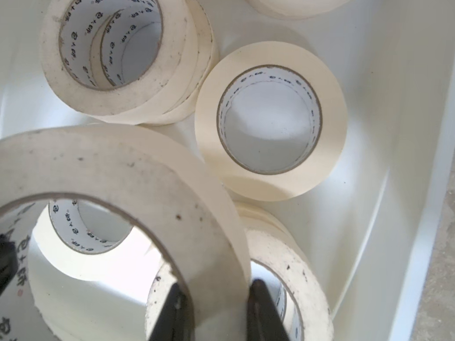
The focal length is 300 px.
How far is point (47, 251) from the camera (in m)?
0.240
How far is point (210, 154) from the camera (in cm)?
23.0
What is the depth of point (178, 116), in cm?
25.8
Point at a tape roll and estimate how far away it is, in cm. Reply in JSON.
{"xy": [272, 106], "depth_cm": 26.3}
